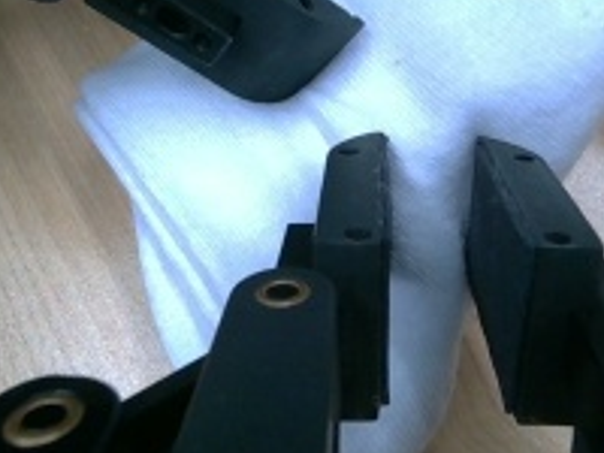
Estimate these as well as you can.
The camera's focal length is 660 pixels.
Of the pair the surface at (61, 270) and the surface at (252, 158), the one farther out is the surface at (61, 270).
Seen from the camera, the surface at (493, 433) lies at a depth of 11.3 cm.
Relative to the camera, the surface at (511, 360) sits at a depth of 7.7 cm.
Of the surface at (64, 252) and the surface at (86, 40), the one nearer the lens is the surface at (64, 252).
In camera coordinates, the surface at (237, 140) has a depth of 11.2 cm.
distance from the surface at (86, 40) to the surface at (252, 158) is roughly 8.2 cm
